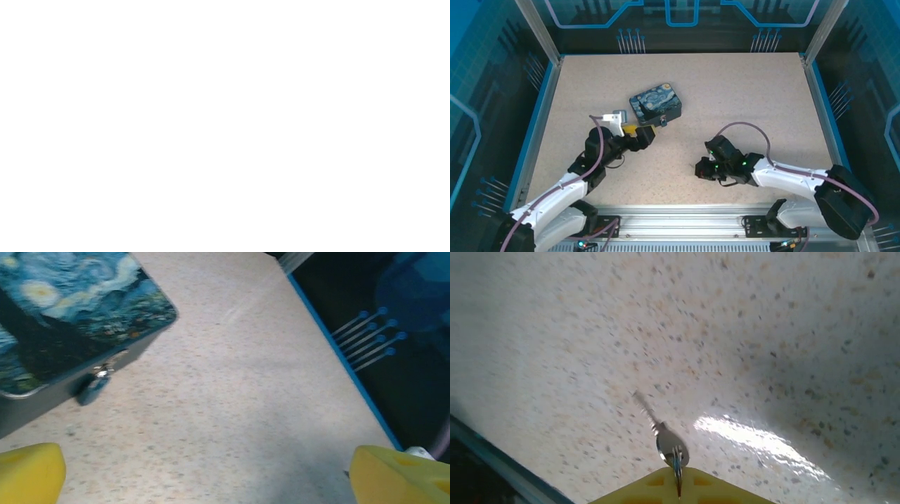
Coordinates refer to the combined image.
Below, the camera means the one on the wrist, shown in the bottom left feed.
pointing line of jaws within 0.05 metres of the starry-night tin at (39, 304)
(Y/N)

N.

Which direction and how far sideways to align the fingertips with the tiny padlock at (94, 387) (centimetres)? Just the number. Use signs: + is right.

-9.2

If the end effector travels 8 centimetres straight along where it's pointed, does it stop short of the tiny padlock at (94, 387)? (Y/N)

Y.

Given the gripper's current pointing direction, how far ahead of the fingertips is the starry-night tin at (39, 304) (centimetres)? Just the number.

12.2

